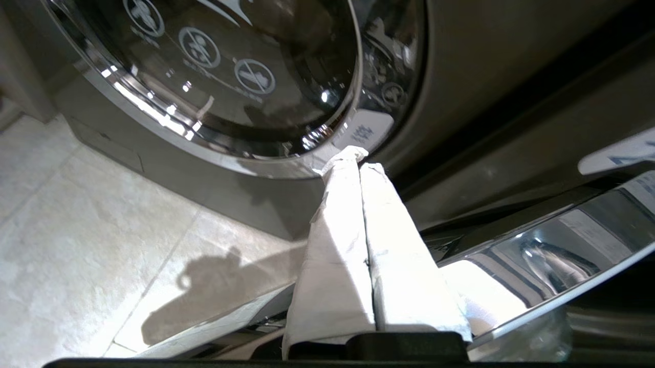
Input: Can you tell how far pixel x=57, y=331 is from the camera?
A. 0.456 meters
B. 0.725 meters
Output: B. 0.725 meters
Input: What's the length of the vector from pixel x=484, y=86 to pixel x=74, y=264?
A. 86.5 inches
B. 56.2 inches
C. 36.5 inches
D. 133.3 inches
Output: C. 36.5 inches
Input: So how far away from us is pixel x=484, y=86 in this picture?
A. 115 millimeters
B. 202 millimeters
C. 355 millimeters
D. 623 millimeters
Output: C. 355 millimeters
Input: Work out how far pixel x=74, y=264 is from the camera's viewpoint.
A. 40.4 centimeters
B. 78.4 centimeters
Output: B. 78.4 centimeters
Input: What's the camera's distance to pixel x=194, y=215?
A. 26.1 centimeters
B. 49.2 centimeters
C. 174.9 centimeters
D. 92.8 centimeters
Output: D. 92.8 centimeters
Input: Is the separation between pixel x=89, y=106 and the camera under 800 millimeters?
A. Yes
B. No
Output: A. Yes
